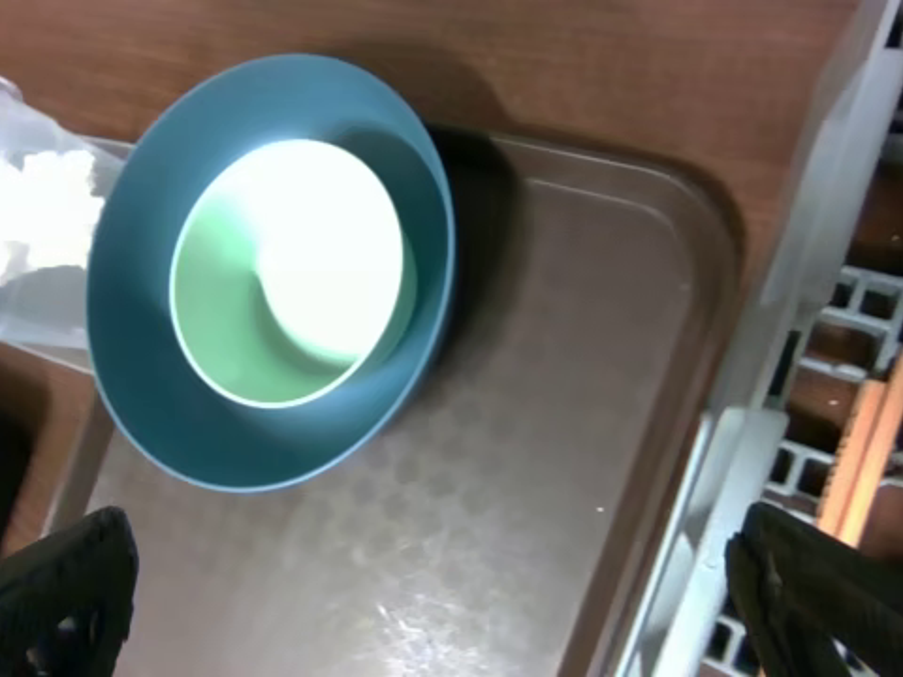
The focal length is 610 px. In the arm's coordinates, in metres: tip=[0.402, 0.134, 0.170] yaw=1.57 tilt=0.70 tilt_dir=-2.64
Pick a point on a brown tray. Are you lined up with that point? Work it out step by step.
Brown tray: pixel (448, 561)
Going straight down, the gripper lands at: (582, 486)
Offset right in the picture ≈ -0.060 m
Offset up in the picture ≈ -0.035 m
Picture right, in the arm's axes = (cos(yaw), sin(yaw)) = (cos(1.57), sin(1.57)) = (0.001, 1.000)
Picture up, in the arm's axes = (-sin(yaw), cos(yaw)) = (-1.000, 0.001)
Move = offset right × picture right + offset up × picture up = -0.060 × (0.001, 1.000) + (-0.035) × (-1.000, 0.001) = (0.035, -0.060) m
New position = tip + move = (0.402, 0.134) + (0.035, -0.060) = (0.437, 0.074) m
Distance to move = √(0.035² + (-0.060)²) = 0.069 m
Lined up (within 0.02 m)? 0.069 ≥ 0.02, so no
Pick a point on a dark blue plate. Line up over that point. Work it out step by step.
Dark blue plate: pixel (234, 448)
Going straight down, the gripper lands at: (582, 486)
Offset right in the picture ≈ -0.160 m
Offset up in the picture ≈ 0.014 m
Picture right, in the arm's axes = (cos(yaw), sin(yaw)) = (cos(1.57), sin(1.57)) = (0.001, 1.000)
Picture up, in the arm's axes = (-sin(yaw), cos(yaw)) = (-1.000, 0.001)
Move = offset right × picture right + offset up × picture up = -0.160 × (0.001, 1.000) + 0.014 × (-1.000, 0.001) = (-0.014, -0.160) m
New position = tip + move = (0.402, 0.134) + (-0.014, -0.160) = (0.388, -0.026) m
Distance to move = √((-0.014)² + (-0.160)²) = 0.161 m
Lined up already (within 0.02 m)? 0.161 ≥ 0.02, so no
